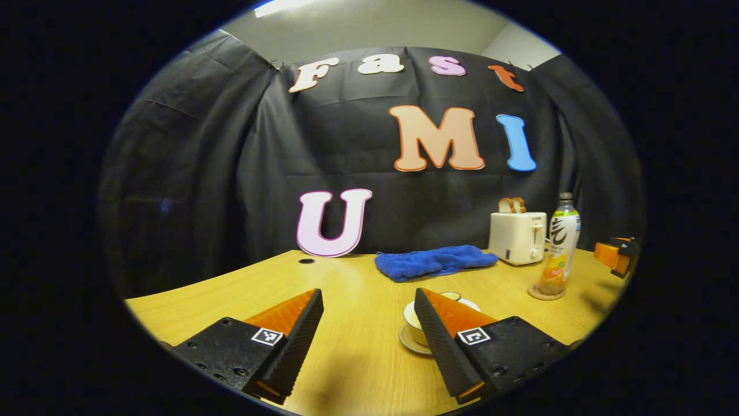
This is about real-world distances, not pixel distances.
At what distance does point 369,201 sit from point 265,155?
501 millimetres

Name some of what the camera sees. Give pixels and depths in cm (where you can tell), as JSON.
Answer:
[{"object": "water bottle", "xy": [559, 245]}, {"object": "wooden table", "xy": [242, 283], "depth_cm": 31.3}, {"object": "teacup", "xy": [411, 316]}, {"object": "cream toaster", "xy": [517, 237], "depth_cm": 36.8}, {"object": "coaster", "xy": [544, 293]}, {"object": "blue towel", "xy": [434, 262], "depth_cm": 42.0}]

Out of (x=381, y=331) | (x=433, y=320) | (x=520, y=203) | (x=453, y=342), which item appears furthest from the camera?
(x=520, y=203)

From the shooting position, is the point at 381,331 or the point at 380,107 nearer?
the point at 381,331

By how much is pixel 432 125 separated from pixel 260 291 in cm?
81.6

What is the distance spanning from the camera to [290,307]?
0.102 metres

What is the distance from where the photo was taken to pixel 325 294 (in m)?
0.316

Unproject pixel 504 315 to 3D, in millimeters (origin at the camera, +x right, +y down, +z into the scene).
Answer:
(199, 173, 172)

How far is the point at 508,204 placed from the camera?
1.481 feet

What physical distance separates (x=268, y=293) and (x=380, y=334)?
0.768ft

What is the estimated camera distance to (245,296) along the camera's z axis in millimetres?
255

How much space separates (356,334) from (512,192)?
2.467 ft

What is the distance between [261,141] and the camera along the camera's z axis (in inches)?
25.66

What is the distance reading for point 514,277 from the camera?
0.302 m

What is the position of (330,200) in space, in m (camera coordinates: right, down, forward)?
(-0.149, -0.048, 0.708)

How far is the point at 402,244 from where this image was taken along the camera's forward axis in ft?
2.208

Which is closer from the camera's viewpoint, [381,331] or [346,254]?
[381,331]

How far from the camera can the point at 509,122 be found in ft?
1.783
